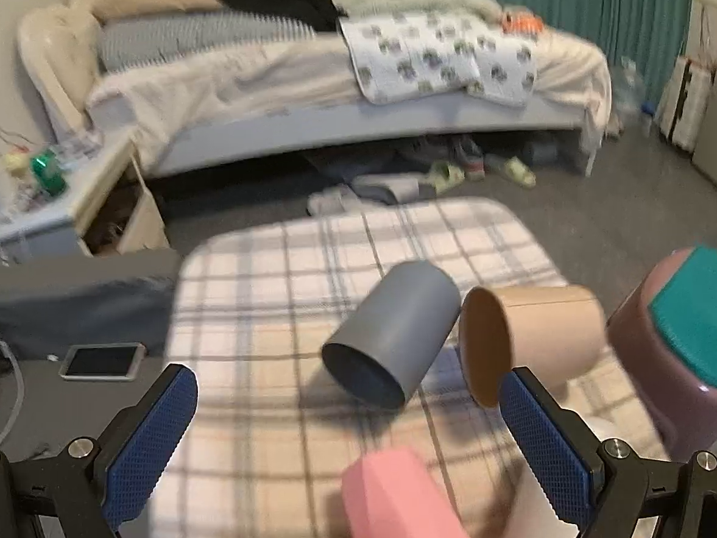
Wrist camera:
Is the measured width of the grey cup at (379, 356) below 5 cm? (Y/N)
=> N
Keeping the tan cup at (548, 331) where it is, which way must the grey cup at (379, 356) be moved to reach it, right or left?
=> right
